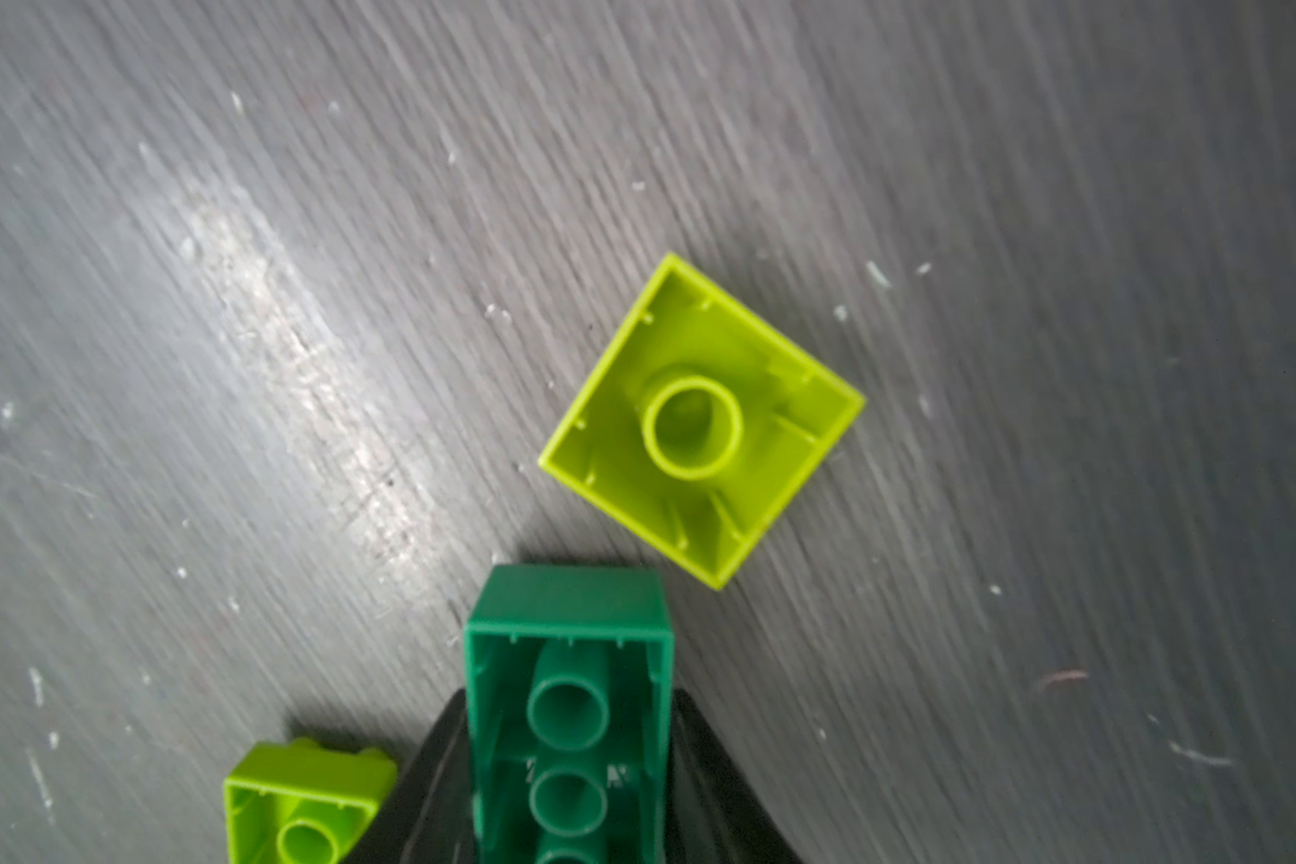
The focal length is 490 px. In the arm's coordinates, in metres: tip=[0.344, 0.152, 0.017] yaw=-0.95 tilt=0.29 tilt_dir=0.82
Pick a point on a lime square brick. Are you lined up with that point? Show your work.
Lime square brick: pixel (305, 796)
Where the gripper would land: (586, 711)
Gap right in the image ≈ -0.055 m
Gap up in the image ≈ -0.017 m
Image right, in the arm's axes = (cos(yaw), sin(yaw)) = (cos(-0.95), sin(-0.95)) = (0.582, -0.813)
Image up, in the arm's axes = (-sin(yaw), cos(yaw)) = (0.813, 0.582)
Move = gap right · image right + gap up · image up = -0.055 · (0.582, -0.813) + (-0.017) · (0.813, 0.582) = (-0.046, 0.035) m
New position = tip + move = (0.344, 0.152) + (-0.046, 0.035) = (0.298, 0.187) m
Distance to move = √((-0.046)² + 0.035²) = 0.058 m
Lined up (within 0.02 m)? 0.058 ≥ 0.02, so no
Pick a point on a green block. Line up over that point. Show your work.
Green block: pixel (708, 415)
Where the gripper would land: (586, 711)
Gap right in the image ≈ 0.020 m
Gap up in the image ≈ 0.056 m
Image right, in the arm's axes = (cos(yaw), sin(yaw)) = (cos(-0.95), sin(-0.95)) = (0.582, -0.813)
Image up, in the arm's axes = (-sin(yaw), cos(yaw)) = (0.813, 0.582)
Move = gap right · image right + gap up · image up = 0.020 · (0.582, -0.813) + 0.056 · (0.813, 0.582) = (0.057, 0.016) m
New position = tip + move = (0.344, 0.152) + (0.057, 0.016) = (0.401, 0.168) m
Distance to move = √(0.057² + 0.016²) = 0.059 m
Already lined up (within 0.02 m)? 0.059 ≥ 0.02, so no
